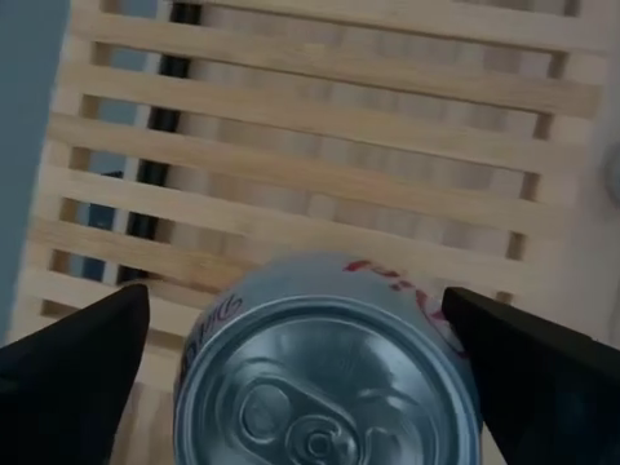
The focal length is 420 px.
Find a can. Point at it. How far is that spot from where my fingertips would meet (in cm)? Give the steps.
Where the fingertips would meet: pixel (307, 309), depth ≈ 11.0 cm
Can: pixel (324, 380), depth ≈ 8.5 cm
Ahead = object depth − fingertip depth = 8.5 − 11.0 = -2.5 cm
Right of the fingertips ≈ 0.1 cm
Down from the fingertips ≈ 1.0 cm
Straight-line distance = √(ahead² + right² + down²) = √((-2.5)² + 0.1² + 1.0²) = 2.7 cm
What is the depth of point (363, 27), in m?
0.192
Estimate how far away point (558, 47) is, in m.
0.180
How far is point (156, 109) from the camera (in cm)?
20.6
